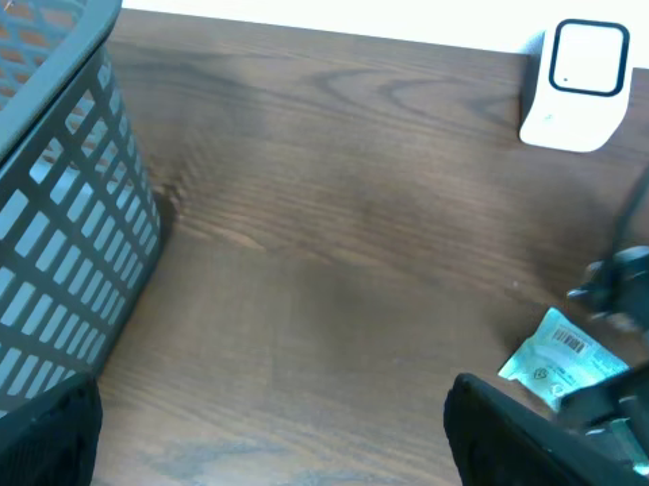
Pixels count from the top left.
find the forward offset of the green packet from the fingertips along the gripper's axis
Reply in plain English. -> Around 20.1 cm to go.
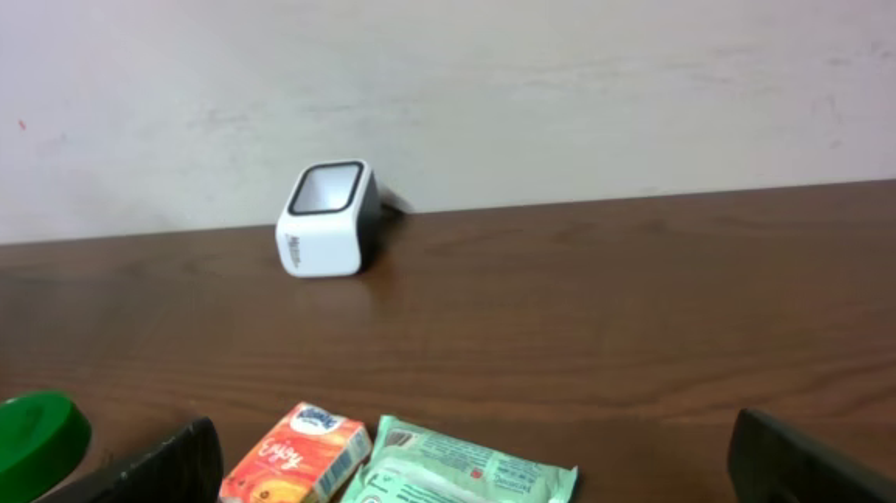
find the forward offset of the green cap from the fingertips along the gripper's axis
Reply in plain English. -> Around 12.6 cm to go.
